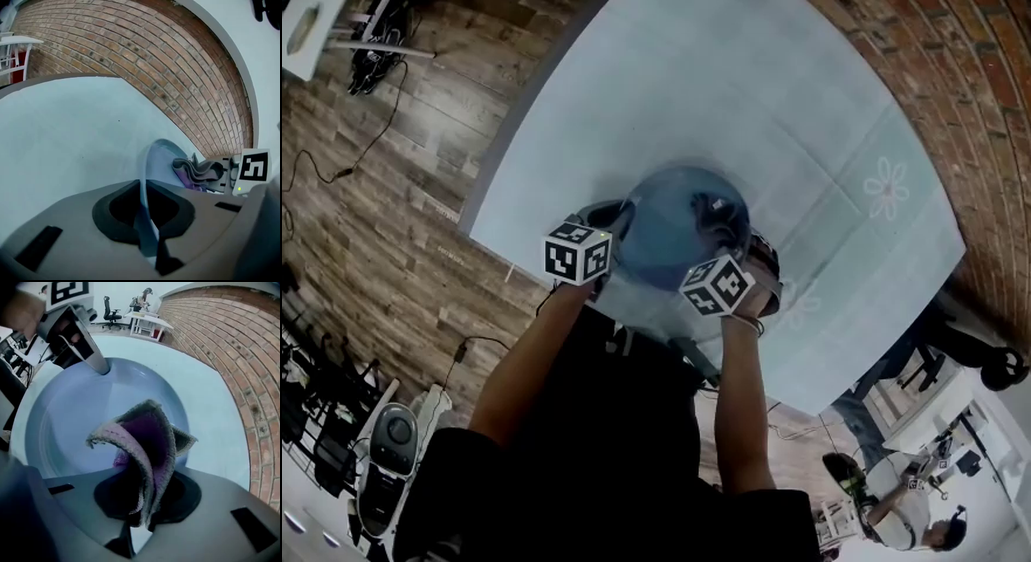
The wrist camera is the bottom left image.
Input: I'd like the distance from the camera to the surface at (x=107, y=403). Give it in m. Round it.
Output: The surface at (x=107, y=403) sits about 0.14 m away.
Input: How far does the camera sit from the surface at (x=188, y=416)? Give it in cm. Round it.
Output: Approximately 16 cm.
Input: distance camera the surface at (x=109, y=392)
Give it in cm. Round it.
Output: The camera is 14 cm from the surface at (x=109, y=392).
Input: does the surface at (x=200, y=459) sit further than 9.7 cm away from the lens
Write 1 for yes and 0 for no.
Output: 1
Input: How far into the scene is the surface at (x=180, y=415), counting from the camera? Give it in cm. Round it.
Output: About 13 cm.
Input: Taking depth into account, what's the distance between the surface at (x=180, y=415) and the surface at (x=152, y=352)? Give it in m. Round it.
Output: Somewhere around 0.25 m.
